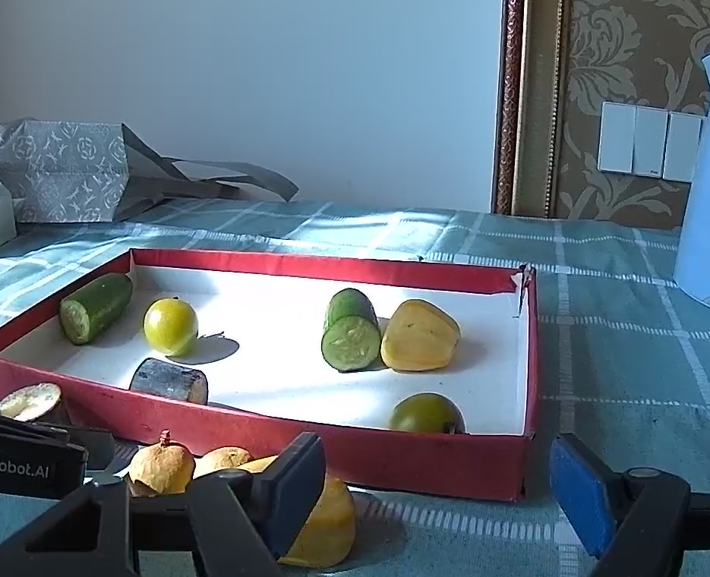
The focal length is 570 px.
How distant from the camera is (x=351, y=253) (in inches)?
20.80

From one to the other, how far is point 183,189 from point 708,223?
0.63 m

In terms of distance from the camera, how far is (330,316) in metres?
0.32

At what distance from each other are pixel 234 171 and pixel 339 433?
53.4cm

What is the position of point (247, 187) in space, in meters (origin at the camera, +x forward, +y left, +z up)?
(0.707, 0.138, 0.128)

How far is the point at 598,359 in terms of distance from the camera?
331 mm

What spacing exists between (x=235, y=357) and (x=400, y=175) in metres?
0.52

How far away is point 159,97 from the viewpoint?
894 millimetres

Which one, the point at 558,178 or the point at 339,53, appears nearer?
the point at 558,178

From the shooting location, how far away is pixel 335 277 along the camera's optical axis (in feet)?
1.35

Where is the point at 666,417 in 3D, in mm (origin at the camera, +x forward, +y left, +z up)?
(265, -165, -69)

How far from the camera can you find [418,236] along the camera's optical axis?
577mm

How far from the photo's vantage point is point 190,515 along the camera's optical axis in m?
0.08

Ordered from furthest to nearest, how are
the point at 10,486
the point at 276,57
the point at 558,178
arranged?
the point at 276,57 > the point at 558,178 > the point at 10,486

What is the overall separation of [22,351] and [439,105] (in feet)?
2.00

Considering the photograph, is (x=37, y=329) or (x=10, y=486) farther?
(x=37, y=329)

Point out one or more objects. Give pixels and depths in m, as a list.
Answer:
- red tray (260, 430): 0.230 m
- dark-skinned yellow chunk (29, 400): 0.241 m
- yellow fruit (326, 524): 0.191 m

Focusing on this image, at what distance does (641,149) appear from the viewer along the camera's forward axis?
639mm
